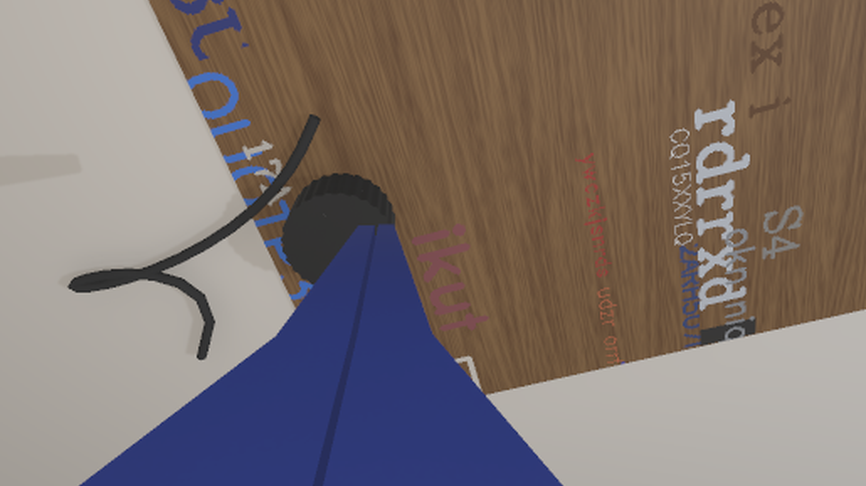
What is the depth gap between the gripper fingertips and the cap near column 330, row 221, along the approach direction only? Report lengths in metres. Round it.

Around 0.07 metres forward.

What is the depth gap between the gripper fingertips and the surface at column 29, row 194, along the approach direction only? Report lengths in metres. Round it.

Around 0.09 metres forward.

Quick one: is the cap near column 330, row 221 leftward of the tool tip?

Yes

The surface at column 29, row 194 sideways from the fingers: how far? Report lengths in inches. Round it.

It comes to 7 inches left.

